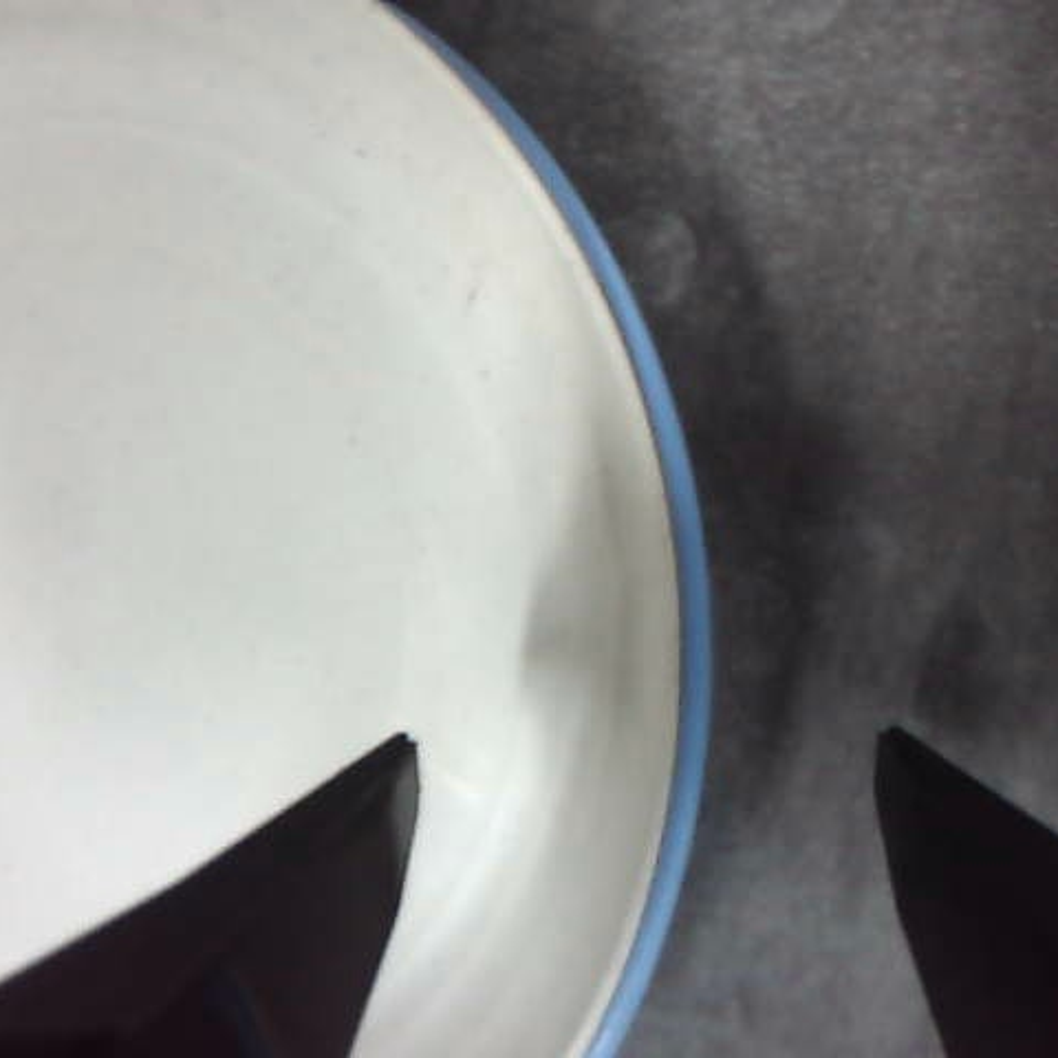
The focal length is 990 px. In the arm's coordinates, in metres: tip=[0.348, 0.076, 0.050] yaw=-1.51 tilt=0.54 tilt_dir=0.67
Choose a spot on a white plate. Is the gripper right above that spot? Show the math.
White plate: at (309, 472)
Where the gripper would land: (653, 763)
Offset right in the image ≈ -0.058 m
Offset up in the image ≈ 0.039 m
Image right, in the arm's axes = (cos(yaw), sin(yaw)) = (cos(-1.51), sin(-1.51)) = (0.061, -0.998)
Image up, in the arm's axes = (-sin(yaw), cos(yaw)) = (0.998, 0.061)
Move = offset right × image right + offset up × image up = -0.058 × (0.061, -0.998) + 0.039 × (0.998, 0.061) = (0.035, 0.060) m
Target = tip + move = (0.348, 0.076) + (0.035, 0.060) = (0.383, 0.136) m
Distance to move = √(0.035² + 0.060²) = 0.069 m
Lined up (within 0.02 m)? 0.069 ≥ 0.02, so no
